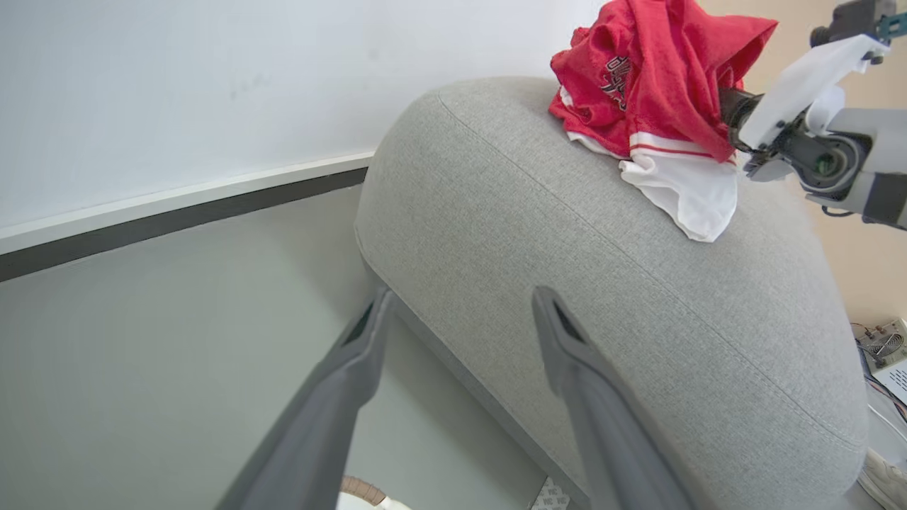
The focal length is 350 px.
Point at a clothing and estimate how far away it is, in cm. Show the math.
Location: (637, 71)
Edge pixels: (558, 89), (727, 127)
Apparent size = sqrt((727 - 558)^2 + (127 - 89)^2) = 173 px
True size ≈ 15.9 cm
Depth = focal length * true size / apparent size = 350 * 15.9 / 173 = 32.2 cm
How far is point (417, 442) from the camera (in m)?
0.438
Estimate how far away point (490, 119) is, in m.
0.339
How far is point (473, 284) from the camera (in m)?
0.352
